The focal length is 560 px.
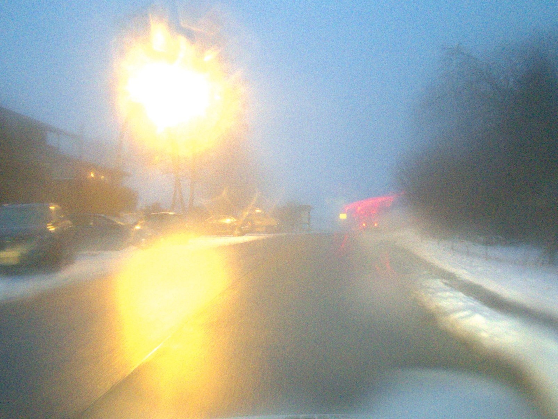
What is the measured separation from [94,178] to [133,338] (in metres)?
32.5

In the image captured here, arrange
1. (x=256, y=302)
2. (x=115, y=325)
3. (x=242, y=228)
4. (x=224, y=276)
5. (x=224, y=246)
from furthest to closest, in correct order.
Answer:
(x=242, y=228), (x=224, y=246), (x=224, y=276), (x=256, y=302), (x=115, y=325)

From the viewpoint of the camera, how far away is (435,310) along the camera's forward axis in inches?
342

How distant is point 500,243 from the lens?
3038 centimetres

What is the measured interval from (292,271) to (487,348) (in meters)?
8.69

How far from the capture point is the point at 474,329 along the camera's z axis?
266 inches

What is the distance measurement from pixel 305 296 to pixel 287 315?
185 centimetres

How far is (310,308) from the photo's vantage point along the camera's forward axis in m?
8.99

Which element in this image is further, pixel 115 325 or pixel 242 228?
pixel 242 228

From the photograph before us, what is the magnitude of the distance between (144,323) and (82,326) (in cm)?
79

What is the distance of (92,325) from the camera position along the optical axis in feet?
24.6

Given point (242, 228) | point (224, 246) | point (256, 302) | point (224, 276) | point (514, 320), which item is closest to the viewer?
point (514, 320)

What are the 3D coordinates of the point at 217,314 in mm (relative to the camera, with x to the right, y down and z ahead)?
(-920, 1488, 8429)

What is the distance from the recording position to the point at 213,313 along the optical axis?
8.43 metres

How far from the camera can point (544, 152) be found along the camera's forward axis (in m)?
22.5

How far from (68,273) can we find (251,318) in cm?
690

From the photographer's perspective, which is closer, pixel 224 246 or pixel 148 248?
pixel 148 248

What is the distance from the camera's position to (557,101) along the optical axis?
19.8 metres

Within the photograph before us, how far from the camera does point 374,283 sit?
1210 centimetres

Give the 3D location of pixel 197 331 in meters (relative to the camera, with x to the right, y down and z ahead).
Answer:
(-1.04, 1.49, 7.26)

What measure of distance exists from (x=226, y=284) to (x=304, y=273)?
9.54 ft

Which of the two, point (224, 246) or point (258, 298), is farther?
point (224, 246)

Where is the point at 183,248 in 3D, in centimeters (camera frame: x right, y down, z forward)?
(-374, 145, 2219)
